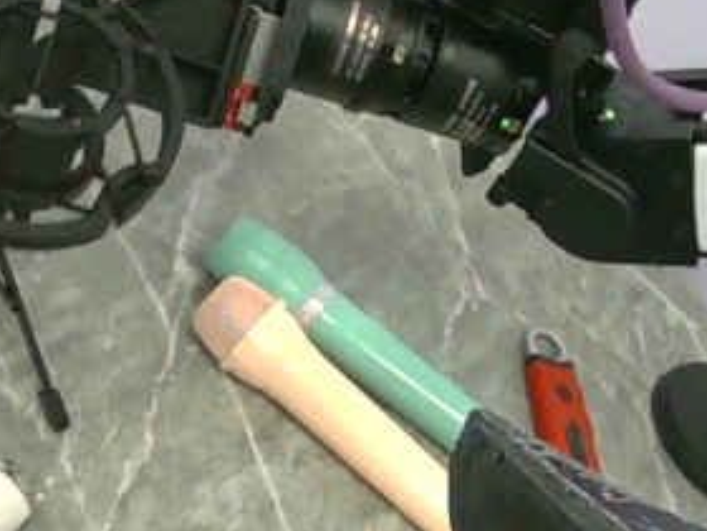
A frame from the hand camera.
**Which is farther from the spot the photo was taken from, the spot at column 415, row 195 or the spot at column 79, row 506?**
the spot at column 415, row 195

**How far into the scene is the spot at column 561, row 302, counting from the camera? Answer in cm. A rough figure will do.**
78cm

**Tell me: the spot at column 150, row 496 or the spot at column 61, row 94, which is nearer the camera?**
the spot at column 61, row 94

**How far off is the spot at column 579, row 236 from whoever took this picture? Answer in cm. A rough figure will do.**
46cm

**Say the depth of the spot at column 435, row 238. Answer in cm. A rough figure will do.**
76cm

